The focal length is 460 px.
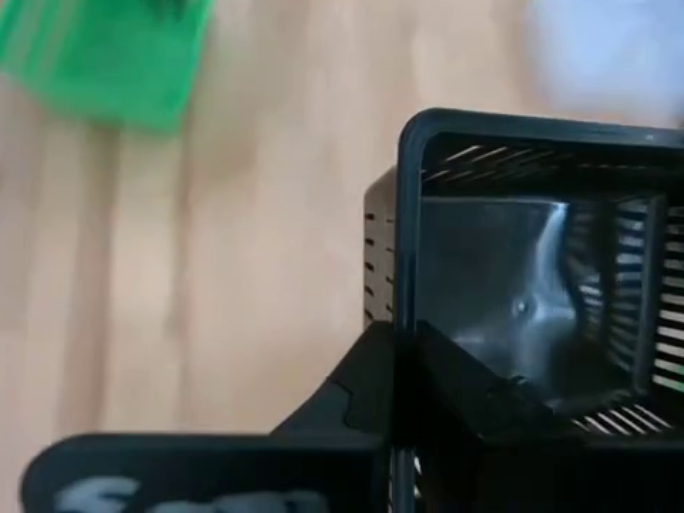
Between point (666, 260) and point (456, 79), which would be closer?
point (666, 260)

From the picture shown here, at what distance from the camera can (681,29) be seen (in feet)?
1.484

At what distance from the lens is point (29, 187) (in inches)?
11.92

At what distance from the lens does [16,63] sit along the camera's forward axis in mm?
274

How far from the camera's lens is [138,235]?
0.310 metres

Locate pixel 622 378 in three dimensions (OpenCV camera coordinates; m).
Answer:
(0.126, 0.055, 0.205)

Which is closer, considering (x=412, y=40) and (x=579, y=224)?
(x=579, y=224)

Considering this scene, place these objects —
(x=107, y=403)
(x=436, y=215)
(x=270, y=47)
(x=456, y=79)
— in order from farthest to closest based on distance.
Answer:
(x=456, y=79), (x=270, y=47), (x=107, y=403), (x=436, y=215)

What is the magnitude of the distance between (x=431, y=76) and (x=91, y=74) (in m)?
0.270

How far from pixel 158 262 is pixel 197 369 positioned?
2.95 inches

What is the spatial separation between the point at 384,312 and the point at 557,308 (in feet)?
0.387

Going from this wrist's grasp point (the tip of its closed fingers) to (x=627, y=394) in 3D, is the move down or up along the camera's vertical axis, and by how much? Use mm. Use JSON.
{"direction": "down", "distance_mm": 42}

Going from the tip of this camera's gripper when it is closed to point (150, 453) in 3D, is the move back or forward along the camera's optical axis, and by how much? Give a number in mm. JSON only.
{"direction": "back", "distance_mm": 73}

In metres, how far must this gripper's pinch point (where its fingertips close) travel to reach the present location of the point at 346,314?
0.220

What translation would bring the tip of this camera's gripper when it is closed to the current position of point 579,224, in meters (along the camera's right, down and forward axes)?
(0.092, -0.034, 0.092)

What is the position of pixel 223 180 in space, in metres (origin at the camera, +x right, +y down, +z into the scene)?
(-0.085, -0.055, 0.335)

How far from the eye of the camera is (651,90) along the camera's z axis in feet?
1.469

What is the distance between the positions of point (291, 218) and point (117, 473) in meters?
0.306

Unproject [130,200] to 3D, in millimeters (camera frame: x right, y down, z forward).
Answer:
(-143, -38, 316)

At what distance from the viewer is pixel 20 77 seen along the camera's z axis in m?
0.275

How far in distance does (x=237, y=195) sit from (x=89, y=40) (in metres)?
0.160

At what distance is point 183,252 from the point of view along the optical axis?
1.028 feet

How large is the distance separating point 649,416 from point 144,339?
0.274 meters

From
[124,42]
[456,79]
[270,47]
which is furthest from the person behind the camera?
[456,79]

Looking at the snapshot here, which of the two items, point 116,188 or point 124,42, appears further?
point 124,42

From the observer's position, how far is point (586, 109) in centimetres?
42.7

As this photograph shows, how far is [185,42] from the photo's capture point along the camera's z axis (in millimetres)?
360
